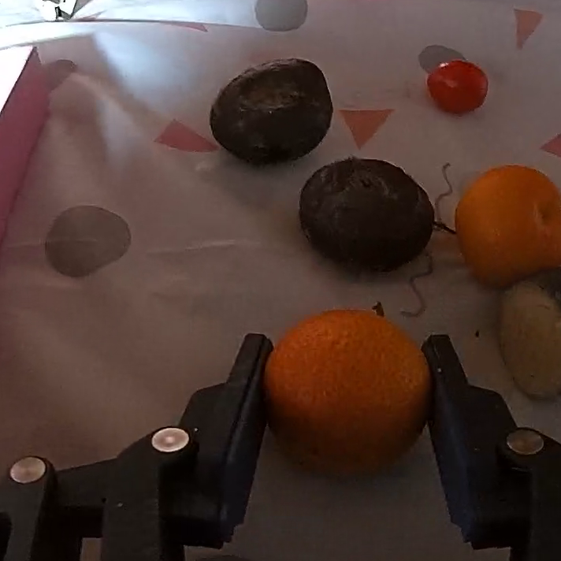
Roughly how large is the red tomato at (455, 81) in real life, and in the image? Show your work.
Real span ≈ 2.7 cm
Endpoints: (446, 62), (470, 110)
Apparent span = √((470 - 446)² + (110 - 62)²) = 54 px
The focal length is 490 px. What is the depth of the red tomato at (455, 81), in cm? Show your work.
Distance = focal length × real span / apparent span = 490 × 2.7 / 54 = 24.5 cm
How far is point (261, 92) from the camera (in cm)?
17.7
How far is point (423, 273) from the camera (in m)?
0.155
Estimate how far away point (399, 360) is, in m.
0.098
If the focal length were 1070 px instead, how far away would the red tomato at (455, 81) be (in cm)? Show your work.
Distance = focal length × real span / apparent span = 1070 × 2.7 / 54 = 53.5 cm
